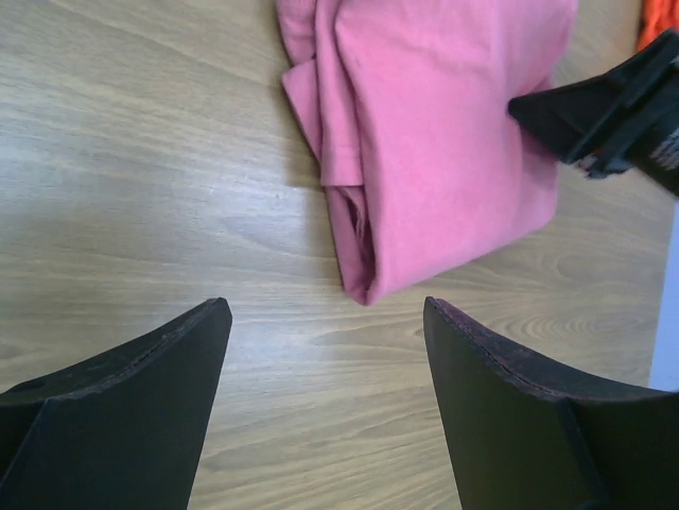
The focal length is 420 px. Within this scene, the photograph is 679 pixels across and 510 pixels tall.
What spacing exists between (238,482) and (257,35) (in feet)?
0.839

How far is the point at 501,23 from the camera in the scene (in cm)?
29.2

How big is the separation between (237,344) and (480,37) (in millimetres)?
256

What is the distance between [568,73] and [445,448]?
1.285 ft

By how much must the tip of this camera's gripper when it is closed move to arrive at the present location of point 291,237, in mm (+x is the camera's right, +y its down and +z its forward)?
(-25, -30, 101)

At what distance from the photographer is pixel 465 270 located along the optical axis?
0.354m

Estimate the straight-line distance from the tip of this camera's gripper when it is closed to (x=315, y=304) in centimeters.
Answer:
11.7

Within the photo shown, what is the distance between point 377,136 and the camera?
0.778ft

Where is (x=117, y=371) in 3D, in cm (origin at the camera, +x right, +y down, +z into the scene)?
(-4.6, 2.2, 8.3)

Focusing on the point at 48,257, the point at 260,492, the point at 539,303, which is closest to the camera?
the point at 48,257

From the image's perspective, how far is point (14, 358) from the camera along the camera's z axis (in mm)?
176

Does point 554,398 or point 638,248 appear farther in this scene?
point 638,248

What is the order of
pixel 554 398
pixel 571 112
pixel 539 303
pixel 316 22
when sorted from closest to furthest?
pixel 554 398 < pixel 316 22 < pixel 571 112 < pixel 539 303

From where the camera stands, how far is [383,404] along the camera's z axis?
1.019ft

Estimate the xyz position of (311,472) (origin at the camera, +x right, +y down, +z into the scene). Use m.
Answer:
(-0.021, 0.141, 0.276)

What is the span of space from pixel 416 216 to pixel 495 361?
180 mm

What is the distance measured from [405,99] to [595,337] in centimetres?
44.2

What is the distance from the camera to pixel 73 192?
183 mm

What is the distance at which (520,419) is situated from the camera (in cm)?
7.1

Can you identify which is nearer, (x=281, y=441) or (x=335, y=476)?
(x=281, y=441)

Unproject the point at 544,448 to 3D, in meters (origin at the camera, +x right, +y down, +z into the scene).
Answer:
(0.031, 0.029, 0.063)

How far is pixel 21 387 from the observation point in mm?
74

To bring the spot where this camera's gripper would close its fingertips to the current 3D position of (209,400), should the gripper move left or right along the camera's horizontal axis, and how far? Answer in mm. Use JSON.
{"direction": "left", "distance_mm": 35}

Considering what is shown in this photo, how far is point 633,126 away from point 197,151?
0.281 m

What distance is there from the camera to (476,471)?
95 mm

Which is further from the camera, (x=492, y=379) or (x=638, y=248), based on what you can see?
(x=638, y=248)

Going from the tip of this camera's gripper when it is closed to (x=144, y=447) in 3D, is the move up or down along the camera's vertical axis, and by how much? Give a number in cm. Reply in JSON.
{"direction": "down", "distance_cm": 2.3}
